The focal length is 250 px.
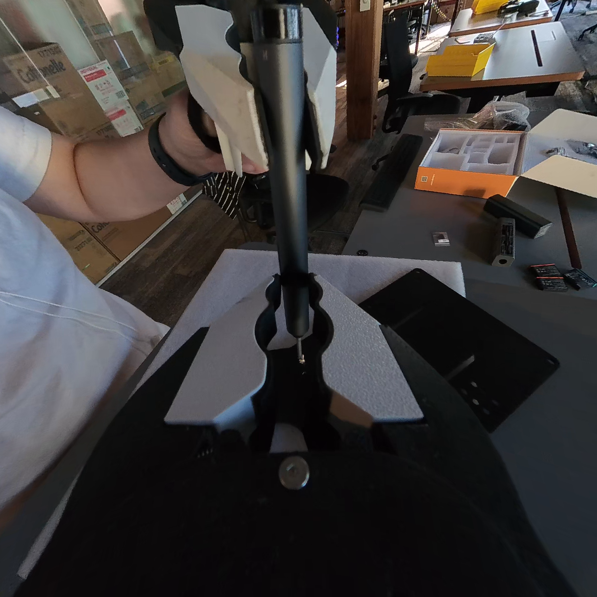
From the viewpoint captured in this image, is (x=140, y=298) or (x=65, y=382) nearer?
(x=65, y=382)

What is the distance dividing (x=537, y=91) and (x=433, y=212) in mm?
1414

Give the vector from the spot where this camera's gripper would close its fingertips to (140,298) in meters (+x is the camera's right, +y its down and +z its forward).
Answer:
(-1.204, 0.014, 1.753)

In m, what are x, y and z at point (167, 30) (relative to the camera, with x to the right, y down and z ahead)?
(-0.056, -0.115, 0.108)

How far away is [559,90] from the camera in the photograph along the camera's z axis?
290.2cm

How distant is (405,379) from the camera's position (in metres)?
0.07

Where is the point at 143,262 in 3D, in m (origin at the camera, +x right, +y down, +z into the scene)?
(-1.359, -0.315, 2.195)

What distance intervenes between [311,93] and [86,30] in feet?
9.16

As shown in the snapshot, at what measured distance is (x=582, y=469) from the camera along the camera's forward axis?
14.9cm

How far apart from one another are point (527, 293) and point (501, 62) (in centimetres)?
219.0

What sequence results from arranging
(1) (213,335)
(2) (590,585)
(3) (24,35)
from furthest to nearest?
1. (3) (24,35)
2. (2) (590,585)
3. (1) (213,335)

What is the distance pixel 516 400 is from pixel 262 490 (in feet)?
0.66

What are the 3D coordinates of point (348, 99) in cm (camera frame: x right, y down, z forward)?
(54.2, -216.8, 272.2)

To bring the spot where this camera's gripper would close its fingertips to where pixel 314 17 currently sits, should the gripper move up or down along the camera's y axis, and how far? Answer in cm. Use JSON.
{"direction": "up", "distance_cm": 12.7}

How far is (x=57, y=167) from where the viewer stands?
29.0cm

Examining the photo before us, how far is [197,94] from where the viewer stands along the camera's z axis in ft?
0.35

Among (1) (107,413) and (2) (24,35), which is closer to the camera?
(1) (107,413)

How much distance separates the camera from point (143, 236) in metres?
2.36

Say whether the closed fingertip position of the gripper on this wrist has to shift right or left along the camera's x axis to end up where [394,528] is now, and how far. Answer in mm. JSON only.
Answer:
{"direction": "right", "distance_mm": 18}

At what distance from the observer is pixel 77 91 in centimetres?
173.1

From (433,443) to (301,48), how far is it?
4.83 inches

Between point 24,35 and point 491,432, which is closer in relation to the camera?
point 491,432

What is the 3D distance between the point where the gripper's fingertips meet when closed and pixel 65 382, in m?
0.23

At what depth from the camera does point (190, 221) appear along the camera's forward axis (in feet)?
8.14

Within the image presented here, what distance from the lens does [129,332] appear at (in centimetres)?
29.5

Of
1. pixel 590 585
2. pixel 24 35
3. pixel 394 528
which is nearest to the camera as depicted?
pixel 394 528

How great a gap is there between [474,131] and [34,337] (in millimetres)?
1384
